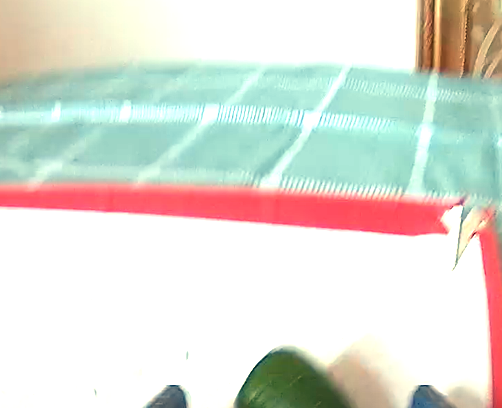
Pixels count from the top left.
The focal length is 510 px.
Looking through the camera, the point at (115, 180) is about three hundred fifty-six millimetres away.
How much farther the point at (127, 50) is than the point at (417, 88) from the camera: three hundred seventy-seven millimetres.
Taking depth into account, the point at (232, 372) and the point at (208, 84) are three hundred eighty-eight millimetres apart.
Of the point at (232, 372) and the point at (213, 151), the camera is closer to the point at (232, 372).
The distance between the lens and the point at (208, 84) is five hundred twenty-eight millimetres.
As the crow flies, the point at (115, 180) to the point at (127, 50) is five hundred sixty-three millimetres.
